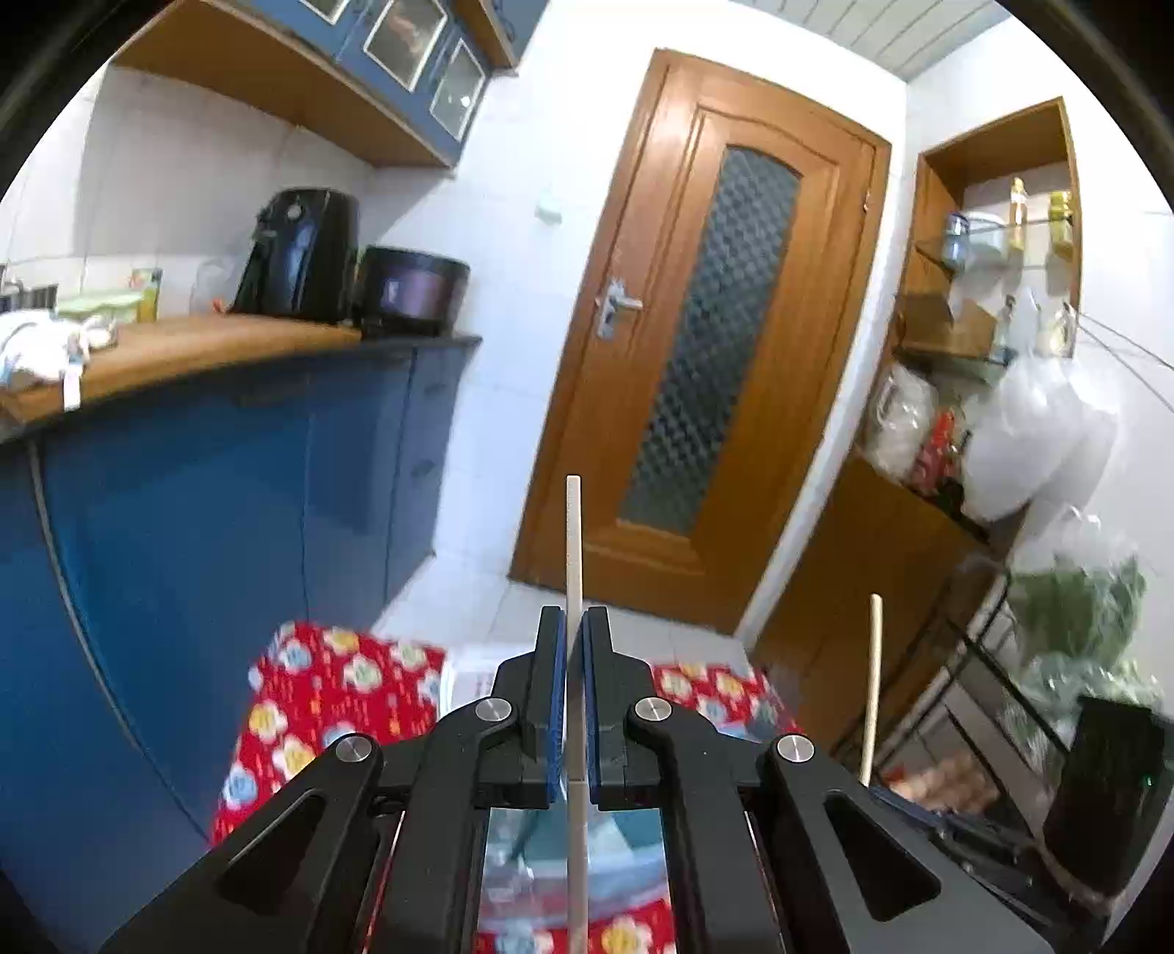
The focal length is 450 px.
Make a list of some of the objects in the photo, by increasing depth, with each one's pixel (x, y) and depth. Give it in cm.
1. black air fryer: [300, 265], 66.0 cm
2. blue kitchen cabinet: [357, 404], 77.6 cm
3. red bottle: [927, 470], 86.9 cm
4. black rice cooker: [397, 291], 98.7 cm
5. white plastic bag: [903, 412], 100.2 cm
6. blue kitchen cabinet: [436, 372], 113.1 cm
7. brown wooden door: [717, 307], 122.9 cm

